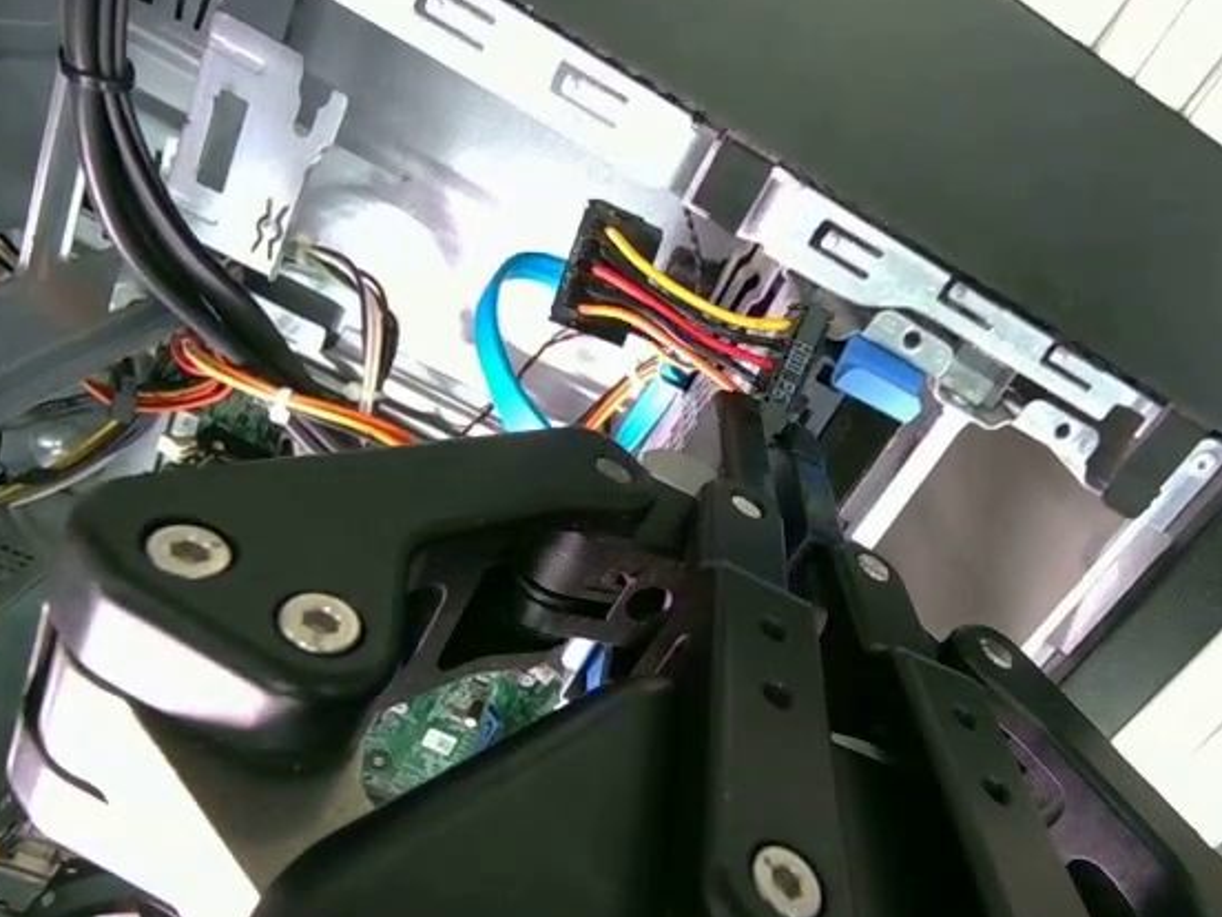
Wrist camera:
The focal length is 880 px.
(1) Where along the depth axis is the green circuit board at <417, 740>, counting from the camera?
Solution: 388 millimeters
